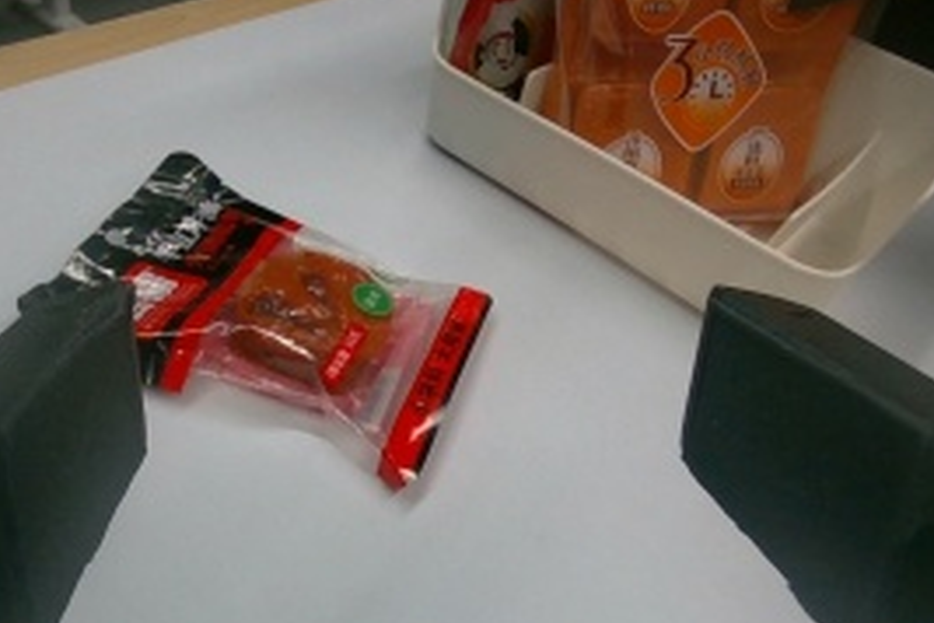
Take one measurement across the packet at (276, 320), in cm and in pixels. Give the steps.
Physical size: about 15.5 cm
Opposite edges: (93, 234), (448, 401)
Size in the image = sqrt((448 - 93)^2 + (401 - 234)^2) = 392 px
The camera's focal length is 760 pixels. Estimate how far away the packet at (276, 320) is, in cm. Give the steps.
Depth = focal length * physical size / size in the image = 760 * 15.5 / 392 = 30.1 cm
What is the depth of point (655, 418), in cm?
30.6
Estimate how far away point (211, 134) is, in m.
0.389
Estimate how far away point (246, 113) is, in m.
0.408
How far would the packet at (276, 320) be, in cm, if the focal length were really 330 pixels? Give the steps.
Depth = focal length * physical size / size in the image = 330 * 15.5 / 392 = 13.0 cm
